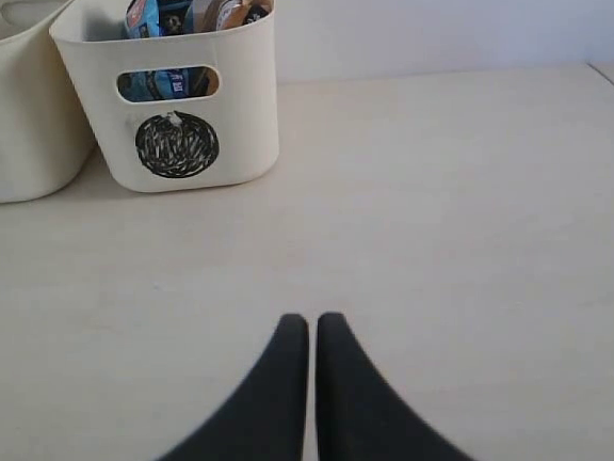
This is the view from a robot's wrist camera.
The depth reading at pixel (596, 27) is 628 mm.
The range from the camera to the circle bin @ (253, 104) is 439 mm.
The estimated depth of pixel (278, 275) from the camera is 388 mm.
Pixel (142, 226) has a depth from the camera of 449 mm.
